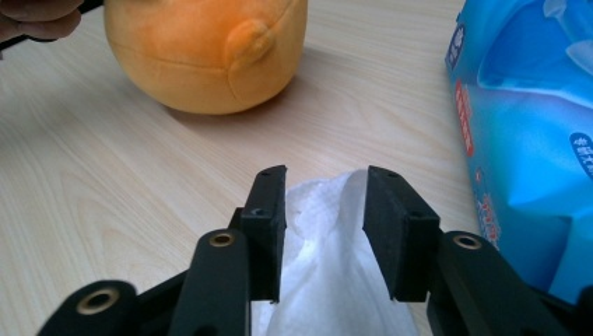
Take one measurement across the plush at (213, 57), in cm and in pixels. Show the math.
Real size ≈ 12.6 cm
Edges: (116, 57), (299, 57)
Apparent size = 299 - 116 = 183 px
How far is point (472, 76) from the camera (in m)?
0.161
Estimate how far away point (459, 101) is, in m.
0.177
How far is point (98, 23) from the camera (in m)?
0.458
